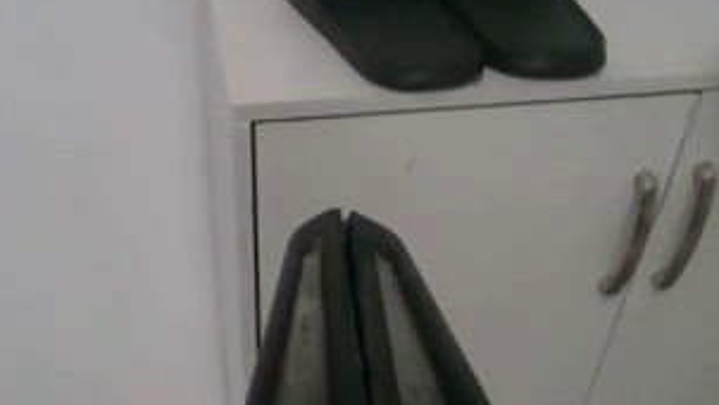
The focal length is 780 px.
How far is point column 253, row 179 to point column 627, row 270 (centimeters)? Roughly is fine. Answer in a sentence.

The actual distance between point column 253, row 179 and point column 627, row 270 is close to 28 centimetres.

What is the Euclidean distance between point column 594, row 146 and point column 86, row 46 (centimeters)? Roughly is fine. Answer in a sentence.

The direct distance between point column 594, row 146 and point column 86, row 46 works out to 44 centimetres.

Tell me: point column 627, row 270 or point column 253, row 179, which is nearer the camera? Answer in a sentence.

Comparing how far point column 627, row 270 and point column 253, row 179 are from the camera, the nearer is point column 253, row 179.

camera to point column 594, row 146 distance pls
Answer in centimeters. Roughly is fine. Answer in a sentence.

The distance from the camera to point column 594, row 146 comes out to 49 centimetres.

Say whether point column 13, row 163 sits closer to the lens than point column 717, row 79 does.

No.

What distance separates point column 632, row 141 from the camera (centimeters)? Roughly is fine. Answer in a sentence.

Seen from the camera, point column 632, row 141 lies at a depth of 49 centimetres.

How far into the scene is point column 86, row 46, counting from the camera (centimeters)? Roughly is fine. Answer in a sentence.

As far as I can tell, point column 86, row 46 is 69 centimetres from the camera.

